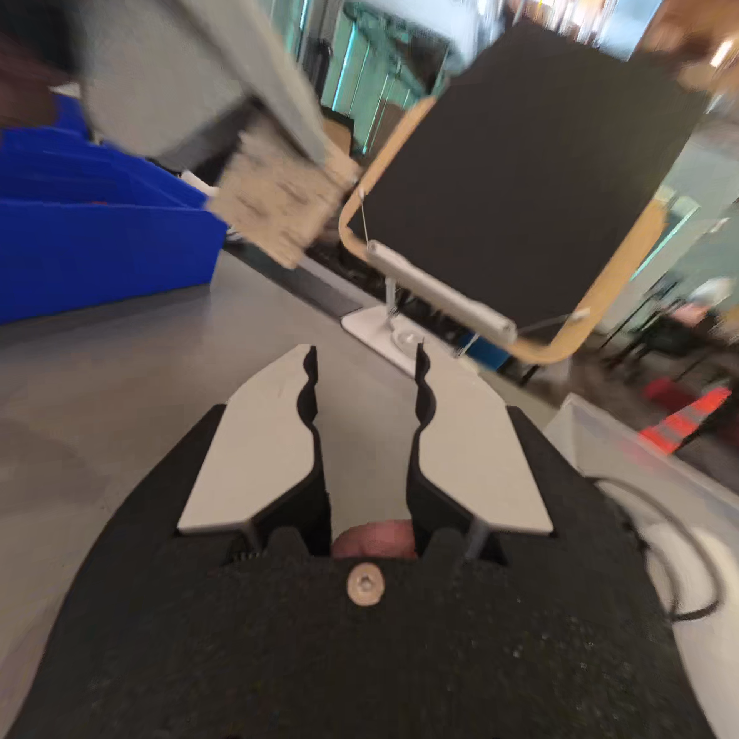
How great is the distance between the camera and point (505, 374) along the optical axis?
2342mm

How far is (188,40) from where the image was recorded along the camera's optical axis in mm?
88

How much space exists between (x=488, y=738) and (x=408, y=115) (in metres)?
0.53

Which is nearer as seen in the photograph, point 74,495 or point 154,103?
point 154,103

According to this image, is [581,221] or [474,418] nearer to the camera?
[474,418]

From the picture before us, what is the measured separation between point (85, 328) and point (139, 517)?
312 mm

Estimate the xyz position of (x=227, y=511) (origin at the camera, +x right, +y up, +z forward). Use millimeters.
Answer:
(-29, -29, 63)

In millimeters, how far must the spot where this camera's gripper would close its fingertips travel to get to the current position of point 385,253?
273

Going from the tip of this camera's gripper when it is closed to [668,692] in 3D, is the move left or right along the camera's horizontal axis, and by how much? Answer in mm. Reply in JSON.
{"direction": "right", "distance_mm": 41}

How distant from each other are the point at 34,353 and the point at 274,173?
0.26 metres

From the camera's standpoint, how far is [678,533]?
290 millimetres

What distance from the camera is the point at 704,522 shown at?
31.9 centimetres

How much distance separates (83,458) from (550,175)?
521mm

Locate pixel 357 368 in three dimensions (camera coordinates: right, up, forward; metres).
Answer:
(-0.016, 0.001, 0.411)

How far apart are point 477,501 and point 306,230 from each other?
0.12 meters

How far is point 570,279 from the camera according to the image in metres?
0.35

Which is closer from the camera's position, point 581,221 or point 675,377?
point 581,221

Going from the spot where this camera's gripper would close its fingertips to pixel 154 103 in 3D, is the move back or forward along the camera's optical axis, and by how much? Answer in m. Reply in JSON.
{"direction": "back", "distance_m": 0.051}

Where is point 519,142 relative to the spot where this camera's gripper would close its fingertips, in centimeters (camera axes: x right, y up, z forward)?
(18.6, 27.2, 24.1)

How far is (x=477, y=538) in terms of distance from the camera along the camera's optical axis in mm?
63

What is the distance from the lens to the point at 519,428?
0.275 ft

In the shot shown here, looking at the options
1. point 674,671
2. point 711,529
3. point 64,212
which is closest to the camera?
point 674,671

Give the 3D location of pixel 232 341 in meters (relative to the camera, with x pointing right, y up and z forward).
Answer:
(-0.155, 0.032, 0.351)

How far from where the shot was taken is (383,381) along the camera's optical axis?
0.41 meters

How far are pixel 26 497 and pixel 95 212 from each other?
21.6cm

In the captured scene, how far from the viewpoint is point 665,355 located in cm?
375.5

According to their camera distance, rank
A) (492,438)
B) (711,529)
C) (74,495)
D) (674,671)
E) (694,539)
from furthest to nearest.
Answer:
1. (711,529)
2. (694,539)
3. (74,495)
4. (492,438)
5. (674,671)
